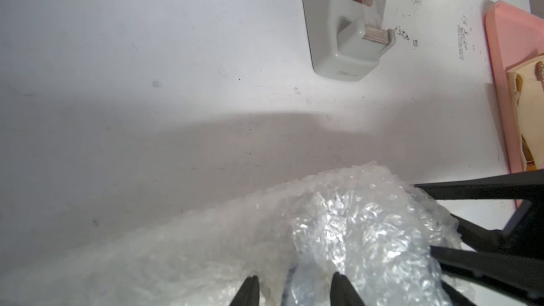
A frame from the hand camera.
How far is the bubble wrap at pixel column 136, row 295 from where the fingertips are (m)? 0.082
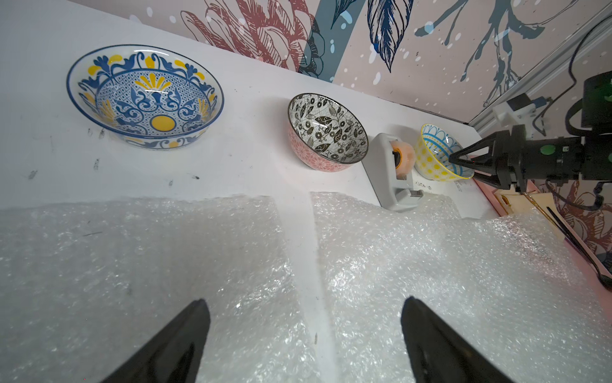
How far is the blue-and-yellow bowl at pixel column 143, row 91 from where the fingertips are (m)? 0.273
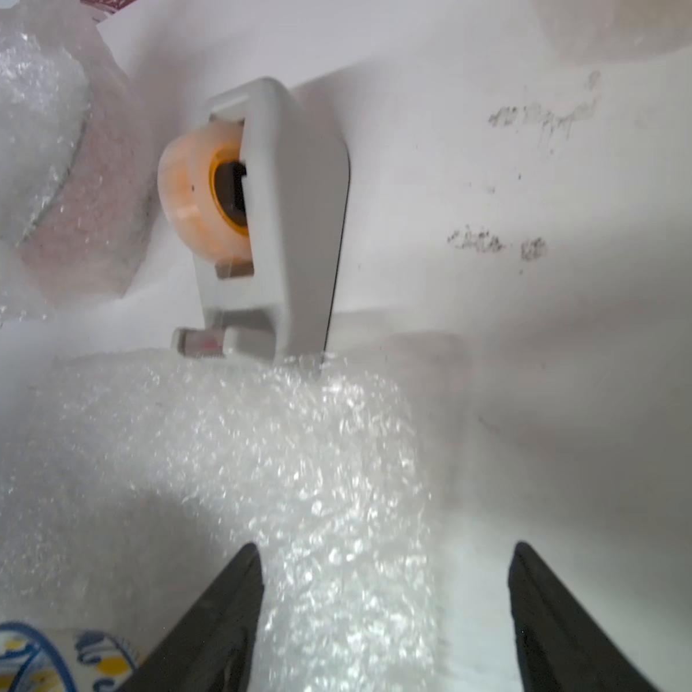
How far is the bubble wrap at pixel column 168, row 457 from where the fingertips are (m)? 0.159
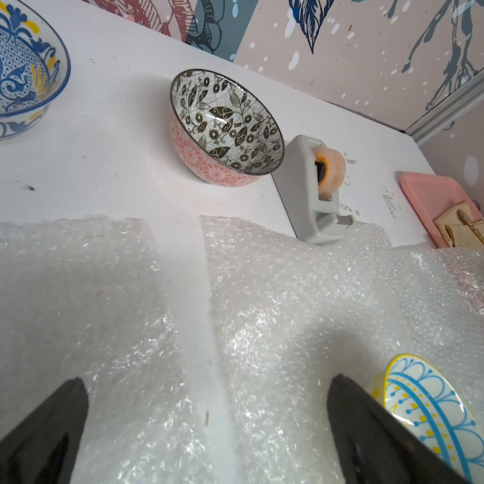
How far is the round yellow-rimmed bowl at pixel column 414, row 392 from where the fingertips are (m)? 0.231
